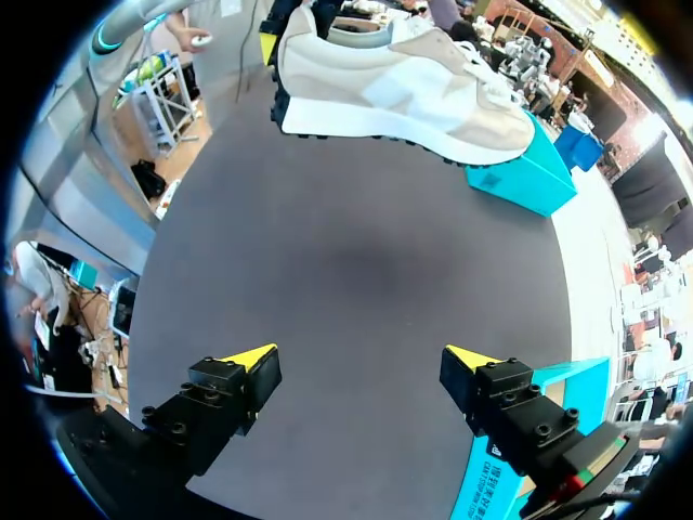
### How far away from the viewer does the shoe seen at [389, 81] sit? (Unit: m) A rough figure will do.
About 0.13 m from the camera.

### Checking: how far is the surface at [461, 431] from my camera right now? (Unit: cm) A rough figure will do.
Close to 28 cm.

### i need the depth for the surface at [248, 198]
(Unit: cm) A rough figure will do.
That's 37 cm.

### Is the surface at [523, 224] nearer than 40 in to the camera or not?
Yes.

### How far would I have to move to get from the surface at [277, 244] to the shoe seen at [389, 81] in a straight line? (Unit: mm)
About 288 mm apart.

